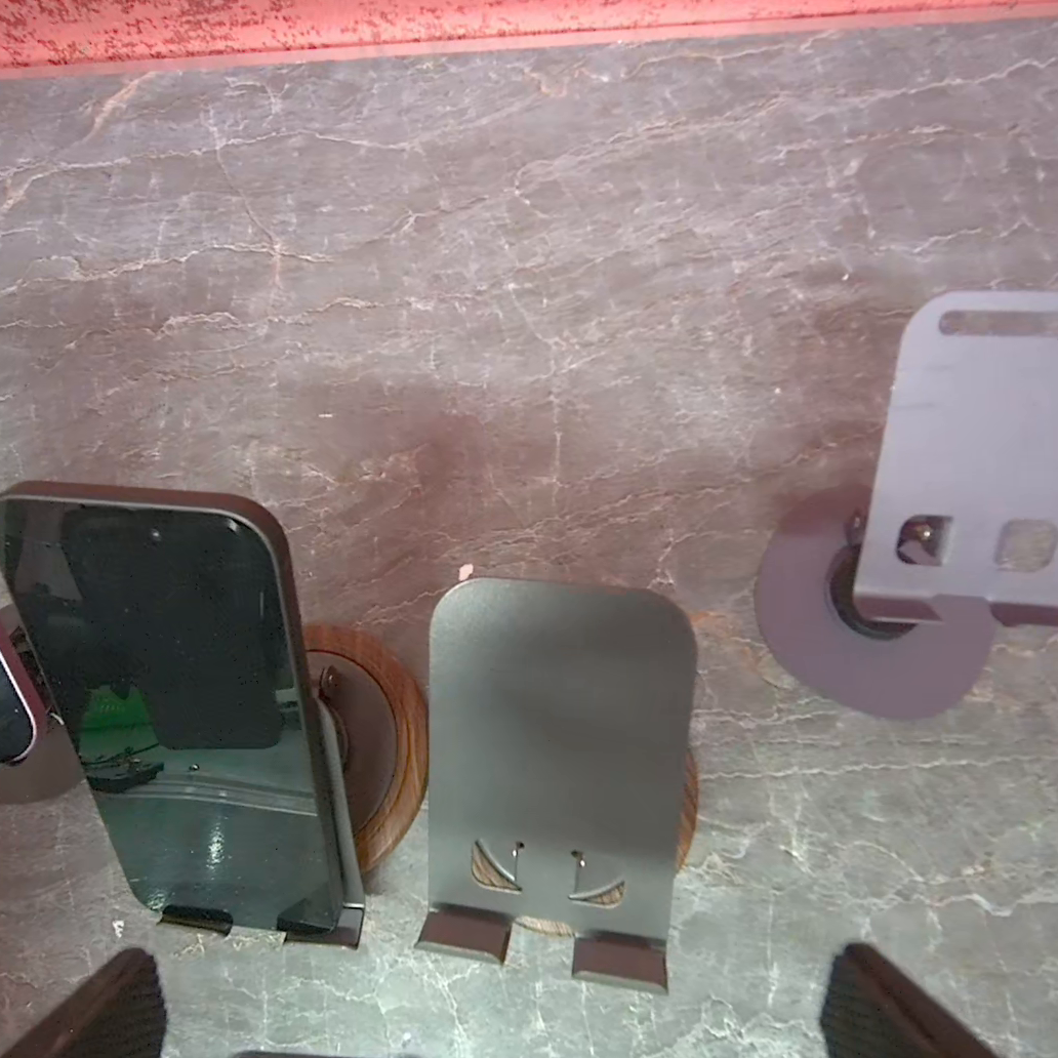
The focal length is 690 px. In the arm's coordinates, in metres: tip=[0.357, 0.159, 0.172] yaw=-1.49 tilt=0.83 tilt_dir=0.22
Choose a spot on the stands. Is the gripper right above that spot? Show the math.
Stands: pixel (560, 744)
Spot straight below the gripper: (537, 929)
Offset right in the picture ≈ 0.010 m
Offset up in the picture ≈ 0.043 m
Picture right, in the arm's axes = (cos(yaw), sin(yaw)) = (cos(-1.49), sin(-1.49)) = (0.081, -0.997)
Picture up, in the arm's axes = (-sin(yaw), cos(yaw)) = (0.997, 0.081)
Move = offset right * picture right + offset up * picture up = 0.010 * (0.081, -0.997) + 0.043 * (0.997, 0.081) = (0.044, -0.006) m
Goal = tip + move = (0.357, 0.159) + (0.044, -0.006) = (0.401, 0.153) m
Length of the move = sqrt(0.044^2 + (-0.006)^2) = 0.044 m
Lined up (within 0.02 m)? 0.044 >= 0.02, so no
